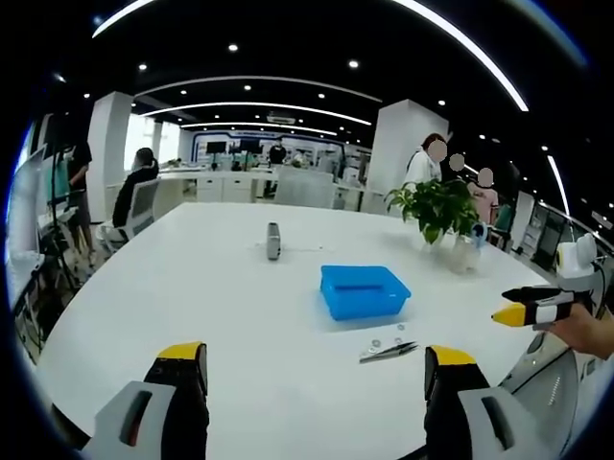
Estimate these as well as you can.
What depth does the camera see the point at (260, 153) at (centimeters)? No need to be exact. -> I'd estimate 448cm.
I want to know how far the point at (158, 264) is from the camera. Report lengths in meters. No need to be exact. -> Around 0.40m.
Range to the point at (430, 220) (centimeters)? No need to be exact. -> The camera is 68cm from the point at (430, 220).
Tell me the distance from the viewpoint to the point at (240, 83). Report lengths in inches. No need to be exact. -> The depth is 102in.
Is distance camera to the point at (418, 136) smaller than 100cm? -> No.
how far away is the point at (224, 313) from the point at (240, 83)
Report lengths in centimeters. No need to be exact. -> Approximately 406cm.
